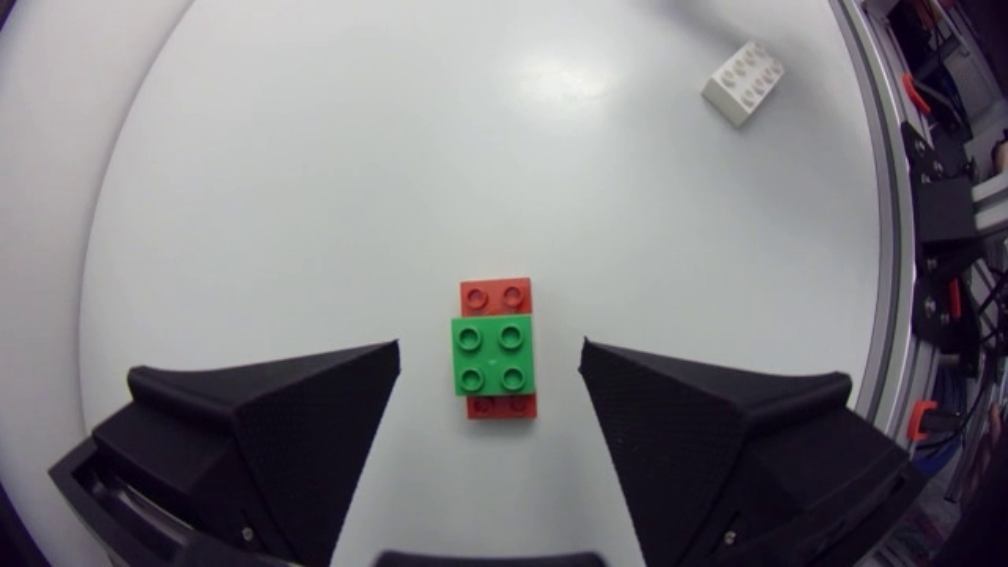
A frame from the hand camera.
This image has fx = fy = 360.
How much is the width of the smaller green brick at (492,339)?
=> It measures about 3.2 cm.
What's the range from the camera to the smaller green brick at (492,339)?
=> The camera is 13.9 cm from the smaller green brick at (492,339).
